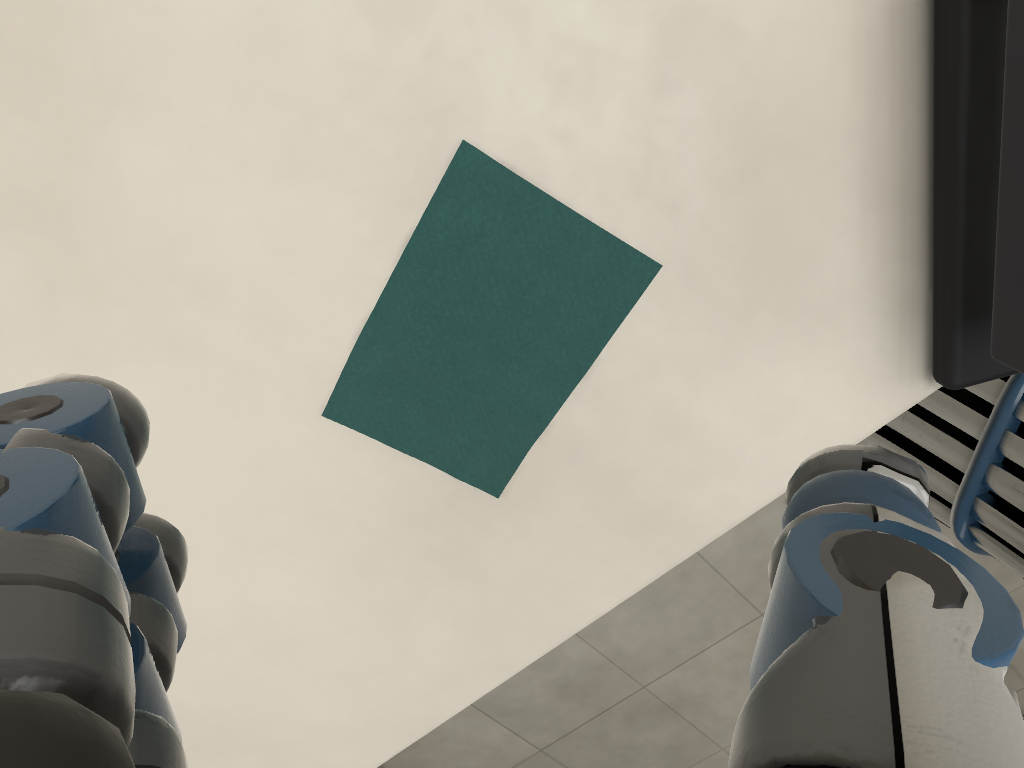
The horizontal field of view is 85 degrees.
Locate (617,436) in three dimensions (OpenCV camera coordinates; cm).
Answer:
(7.4, 3.7, 39.2)

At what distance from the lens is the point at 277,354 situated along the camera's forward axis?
361mm

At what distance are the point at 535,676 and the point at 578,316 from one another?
1492mm

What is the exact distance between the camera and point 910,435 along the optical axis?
80.3 cm

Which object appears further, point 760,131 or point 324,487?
point 324,487

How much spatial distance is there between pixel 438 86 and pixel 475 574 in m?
0.34

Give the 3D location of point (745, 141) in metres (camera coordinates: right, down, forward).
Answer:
(0.131, -0.136, 0.314)

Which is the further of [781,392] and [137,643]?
[781,392]

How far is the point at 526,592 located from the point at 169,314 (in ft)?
1.07

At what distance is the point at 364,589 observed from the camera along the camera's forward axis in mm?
446

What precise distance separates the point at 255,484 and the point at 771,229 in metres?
0.38

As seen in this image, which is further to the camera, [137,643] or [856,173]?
[856,173]

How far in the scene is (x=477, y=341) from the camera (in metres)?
0.36

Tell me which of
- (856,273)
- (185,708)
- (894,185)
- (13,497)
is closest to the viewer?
(13,497)

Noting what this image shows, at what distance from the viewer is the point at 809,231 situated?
1.100ft

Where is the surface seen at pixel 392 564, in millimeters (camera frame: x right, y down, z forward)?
(-93, 141, 436)

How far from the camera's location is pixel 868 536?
0.255ft

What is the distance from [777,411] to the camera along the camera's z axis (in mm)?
387

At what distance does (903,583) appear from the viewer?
69 millimetres

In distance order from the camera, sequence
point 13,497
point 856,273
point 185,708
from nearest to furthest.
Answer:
1. point 13,497
2. point 856,273
3. point 185,708

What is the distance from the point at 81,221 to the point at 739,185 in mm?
382

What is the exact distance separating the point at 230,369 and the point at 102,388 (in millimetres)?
297

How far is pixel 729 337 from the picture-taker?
0.36m
